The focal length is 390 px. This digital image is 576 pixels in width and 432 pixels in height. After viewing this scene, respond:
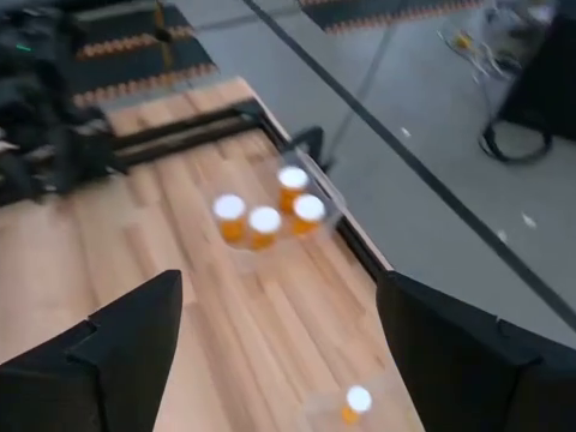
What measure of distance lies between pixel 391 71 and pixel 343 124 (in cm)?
68.1

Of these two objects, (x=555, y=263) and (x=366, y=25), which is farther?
(x=366, y=25)

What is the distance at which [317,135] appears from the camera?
760mm

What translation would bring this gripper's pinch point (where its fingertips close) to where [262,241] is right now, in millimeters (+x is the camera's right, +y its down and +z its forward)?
(-39, 20, 469)

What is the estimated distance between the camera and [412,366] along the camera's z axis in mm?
92

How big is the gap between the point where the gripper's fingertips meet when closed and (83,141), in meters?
0.46

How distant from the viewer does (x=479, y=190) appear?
196.4cm

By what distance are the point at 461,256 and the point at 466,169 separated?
0.56 metres

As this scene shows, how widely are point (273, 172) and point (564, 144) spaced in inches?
85.78

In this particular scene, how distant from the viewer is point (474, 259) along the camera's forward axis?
1.70 m

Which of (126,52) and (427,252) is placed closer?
(427,252)

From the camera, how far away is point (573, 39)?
1.98 meters

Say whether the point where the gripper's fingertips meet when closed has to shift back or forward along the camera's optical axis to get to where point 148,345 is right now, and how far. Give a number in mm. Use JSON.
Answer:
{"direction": "back", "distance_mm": 35}

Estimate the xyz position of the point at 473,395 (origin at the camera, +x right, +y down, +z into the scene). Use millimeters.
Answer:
(33, 32, 72)

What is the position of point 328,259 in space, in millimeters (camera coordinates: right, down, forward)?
(62, 70, 627)

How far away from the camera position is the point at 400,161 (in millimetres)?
2042

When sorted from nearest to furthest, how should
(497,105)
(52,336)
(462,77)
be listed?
(52,336) → (497,105) → (462,77)

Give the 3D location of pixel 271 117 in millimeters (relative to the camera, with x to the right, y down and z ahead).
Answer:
(-36, -207, 809)

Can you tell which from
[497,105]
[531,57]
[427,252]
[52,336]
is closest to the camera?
[52,336]

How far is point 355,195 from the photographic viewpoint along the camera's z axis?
72.82 inches

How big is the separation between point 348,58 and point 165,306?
281.8 centimetres

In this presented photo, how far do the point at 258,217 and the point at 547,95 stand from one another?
226.4cm

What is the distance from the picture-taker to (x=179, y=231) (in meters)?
0.63

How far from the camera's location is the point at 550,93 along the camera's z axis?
2195 millimetres

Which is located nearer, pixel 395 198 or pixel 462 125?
pixel 395 198

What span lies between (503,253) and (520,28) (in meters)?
2.15

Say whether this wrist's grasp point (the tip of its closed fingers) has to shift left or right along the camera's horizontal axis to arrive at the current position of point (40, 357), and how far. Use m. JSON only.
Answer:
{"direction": "left", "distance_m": 0.038}
